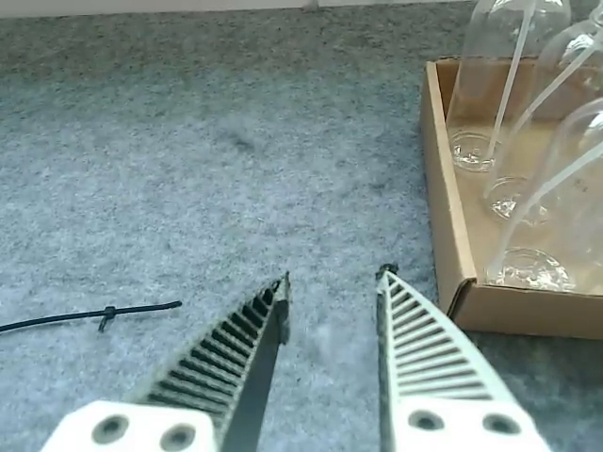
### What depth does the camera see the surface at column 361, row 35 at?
around 34.9 cm

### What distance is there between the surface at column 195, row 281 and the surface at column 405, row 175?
around 13.2 cm

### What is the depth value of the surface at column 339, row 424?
around 16.7 cm

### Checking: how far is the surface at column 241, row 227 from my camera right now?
around 23.1 cm

